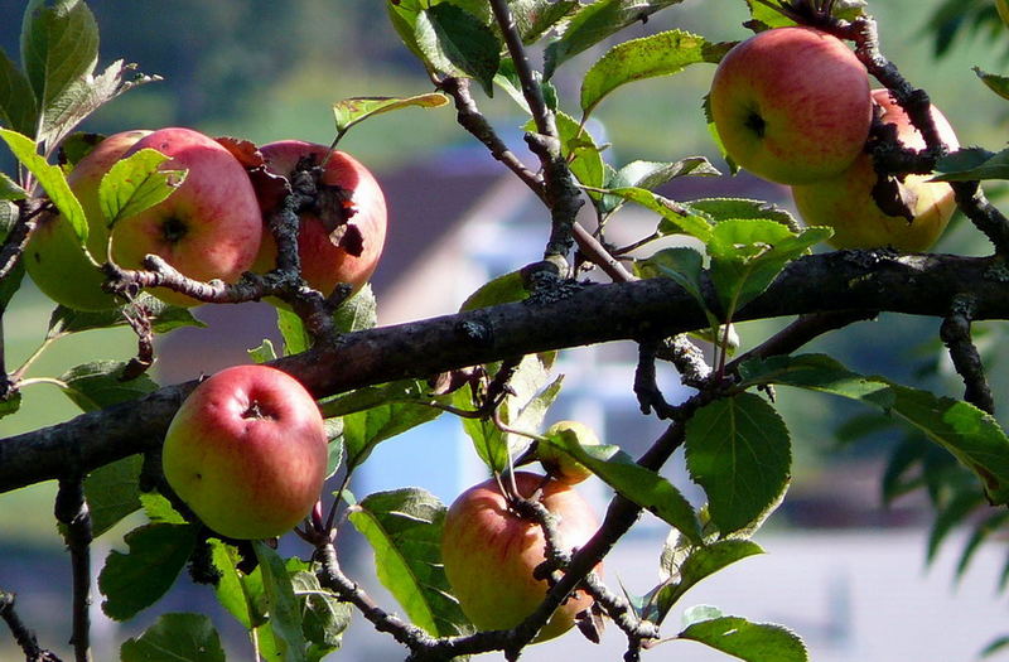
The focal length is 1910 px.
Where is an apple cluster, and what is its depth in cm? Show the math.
Pixel: (211, 218)
Opposite edges: (32, 236), (385, 203)
Size in pixels = √((385 - 32)² + (236 - 203)²) = 355 px
Actual size ≈ 14.5 cm
Distance from the camera = focal length · actual size / size in pixels = 1910 · 14.5 / 355 = 78.0 cm
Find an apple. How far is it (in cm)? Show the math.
Pixel: (63, 242)
Opposite edges: (58, 303), (109, 136)
Size in pixels = √((109 - 58)² + (303 - 136)²) = 175 px
Actual size ≈ 7.1 cm
Distance from the camera = focal length · actual size / size in pixels = 1910 · 7.1 / 175 = 77.5 cm
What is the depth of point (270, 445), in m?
0.705
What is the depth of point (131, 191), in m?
0.711
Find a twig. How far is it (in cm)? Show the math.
Pixel: (966, 356)
Opposite edges: (954, 307), (983, 410)
Size in pixels = √((983 - 954)² + (410 - 307)²) = 107 px
Actual size ≈ 4.2 cm
Distance from the camera = focal length · actual size / size in pixels = 1910 · 4.2 / 107 = 75.0 cm
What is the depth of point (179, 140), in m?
0.774
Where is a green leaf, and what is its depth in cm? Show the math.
Pixel: (119, 318)
Opposite edges: (49, 322), (203, 323)
Size in pixels = √((203 - 49)² + (323 - 322)²) = 154 px
Actual size ≈ 7.2 cm
Distance from the camera = focal length · actual size / size in pixels = 1910 · 7.2 / 154 = 89.3 cm
